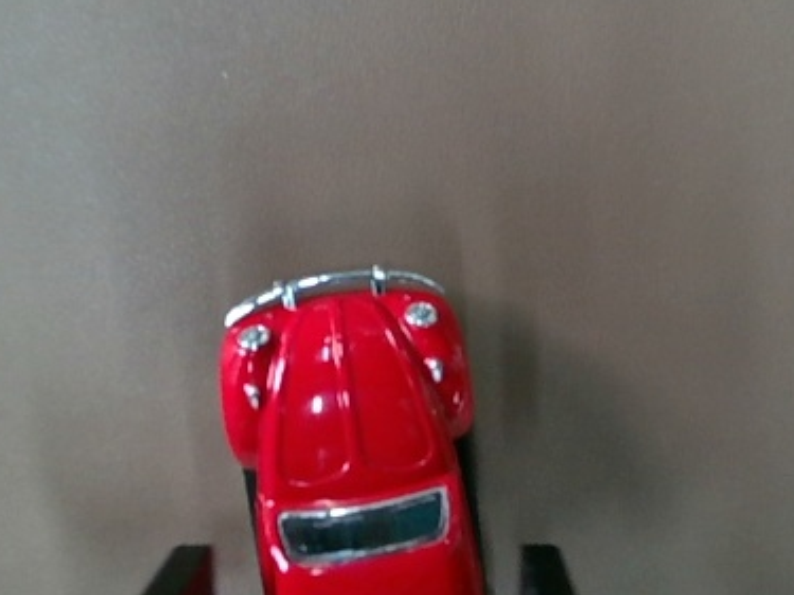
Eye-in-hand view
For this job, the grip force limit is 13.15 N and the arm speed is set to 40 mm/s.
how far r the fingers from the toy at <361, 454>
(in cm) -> 4.1
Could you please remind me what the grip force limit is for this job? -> The grip force limit is 13.15 N.
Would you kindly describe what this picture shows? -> A shiny red toy car with a silver front bumper sits on a plain grey-brown surface, seen from above with the dark tips of a gripper at the bottom edge.
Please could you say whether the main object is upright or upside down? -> It is upright, with its top side facing the camera.
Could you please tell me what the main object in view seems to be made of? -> It seems to be made of glossy painted metal or plastic, with shiny silver-coloured trim.
